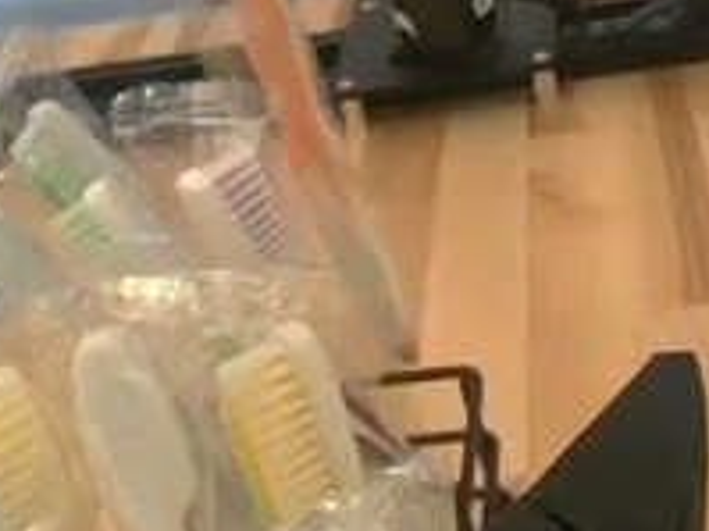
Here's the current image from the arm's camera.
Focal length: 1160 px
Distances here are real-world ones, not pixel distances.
Question: What distance is there between pixel (301, 65) and pixel (643, 347)?
Answer: 25.6 cm

Question: Work out whether pixel (643, 347) or pixel (603, 5) is the more distant one.
Answer: pixel (603, 5)

Question: How far into the scene is pixel (19, 5), counting from the camera?
Answer: 334.8 cm

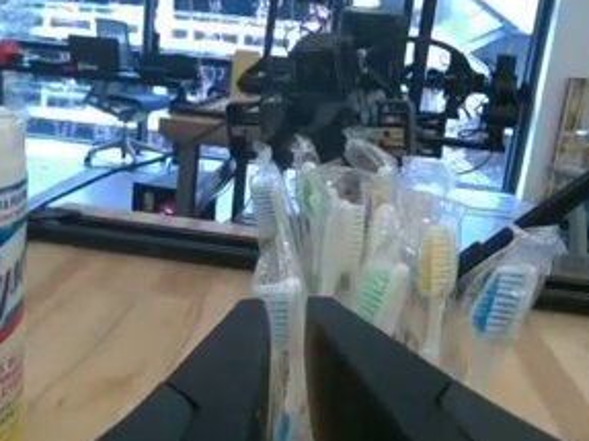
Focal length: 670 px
Question: What distance is there between pixel (548, 339) and pixel (126, 261)?
Answer: 45.8 cm

Question: Work out whether pixel (181, 316) or pixel (126, 261) is the more distant one.
Answer: pixel (126, 261)

Question: How far into the scene is pixel (518, 29), counting from the camera?
Answer: 453.2 cm

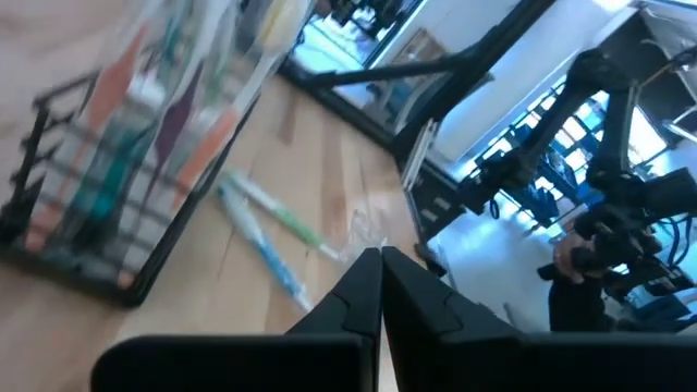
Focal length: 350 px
Question: What distance is there between pixel (637, 60) and pixel (98, 345)?
Answer: 583.3 cm

Question: Work out whether pixel (108, 32) or pixel (98, 345) is the more distant one.
Answer: pixel (108, 32)

Question: How far into the scene is pixel (414, 369), counting from the camera?
Answer: 7.2 cm

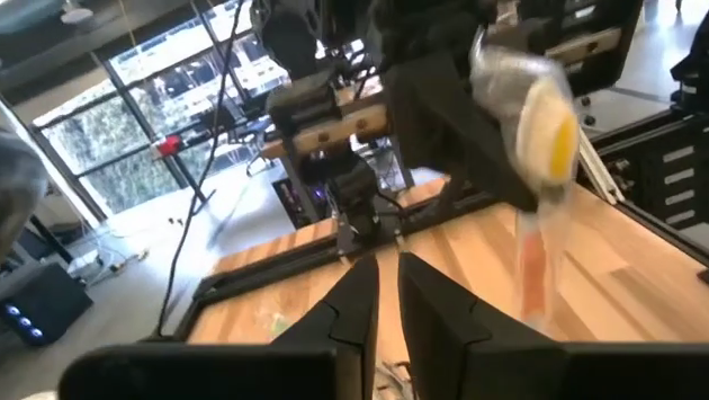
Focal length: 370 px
Question: What distance is there between pixel (86, 317) and pixel (70, 103)?
Answer: 278.3 cm

Question: Work out whether pixel (30, 287) or pixel (409, 86) is the more distant one.
Answer: pixel (30, 287)

Question: How far into the scene is pixel (82, 63), counting from the camera?
Answer: 421.2 cm

